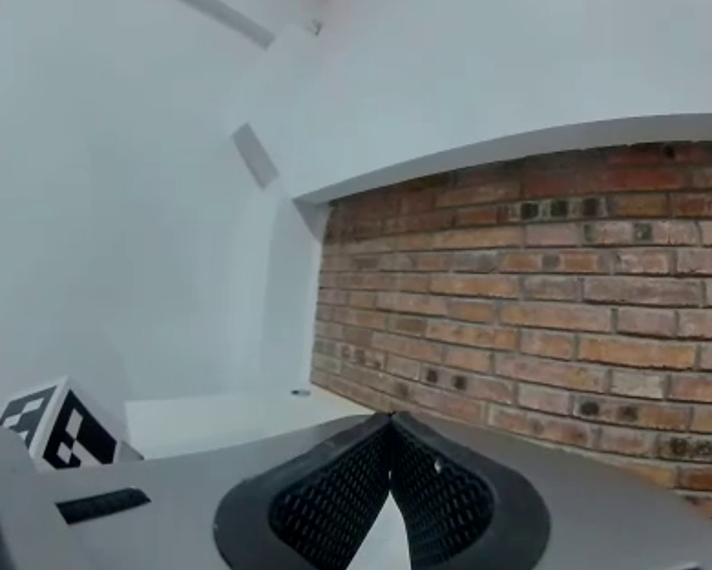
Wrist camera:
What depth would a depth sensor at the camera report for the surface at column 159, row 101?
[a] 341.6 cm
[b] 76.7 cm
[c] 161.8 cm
b
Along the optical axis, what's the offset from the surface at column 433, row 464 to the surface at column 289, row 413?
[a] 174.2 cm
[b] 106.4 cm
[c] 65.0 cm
c
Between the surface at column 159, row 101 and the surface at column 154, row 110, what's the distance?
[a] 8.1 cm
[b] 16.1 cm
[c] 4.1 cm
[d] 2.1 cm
c
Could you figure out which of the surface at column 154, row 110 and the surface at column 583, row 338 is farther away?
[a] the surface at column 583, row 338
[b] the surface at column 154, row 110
b
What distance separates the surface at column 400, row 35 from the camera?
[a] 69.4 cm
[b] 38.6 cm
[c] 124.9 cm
a
